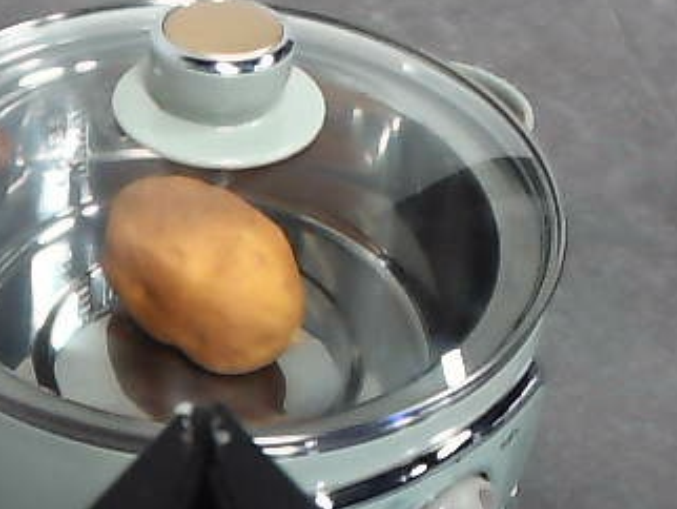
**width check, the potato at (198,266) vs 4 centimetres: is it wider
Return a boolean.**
True

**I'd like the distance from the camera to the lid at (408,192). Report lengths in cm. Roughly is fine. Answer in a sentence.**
Seen from the camera, the lid at (408,192) lies at a depth of 39 centimetres.

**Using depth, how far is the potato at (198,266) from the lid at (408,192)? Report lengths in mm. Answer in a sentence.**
The real-world distance between the potato at (198,266) and the lid at (408,192) is approximately 102 millimetres.

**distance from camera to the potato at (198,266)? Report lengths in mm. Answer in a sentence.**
The potato at (198,266) appears at a camera distance of 349 millimetres.

